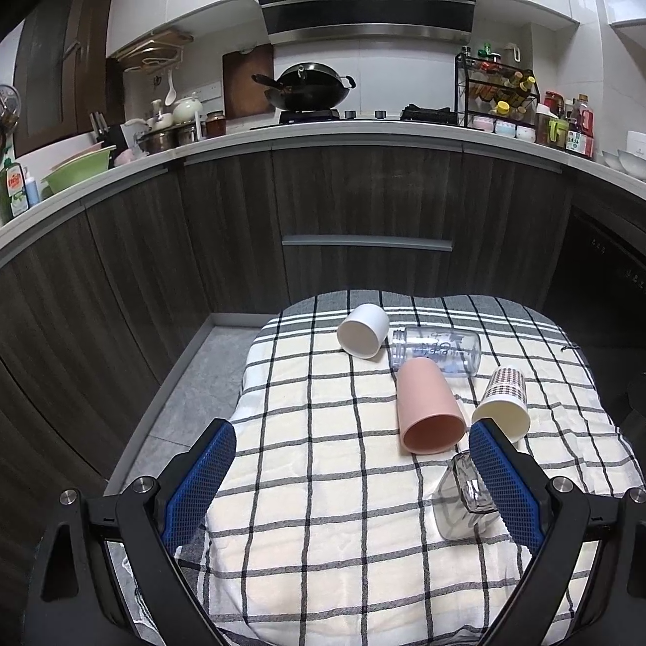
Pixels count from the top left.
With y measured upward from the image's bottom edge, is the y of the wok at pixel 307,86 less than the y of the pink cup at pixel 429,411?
no

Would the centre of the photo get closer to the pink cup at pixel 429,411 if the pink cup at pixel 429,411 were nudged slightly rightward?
no

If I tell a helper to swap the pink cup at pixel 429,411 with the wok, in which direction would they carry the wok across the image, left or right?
right

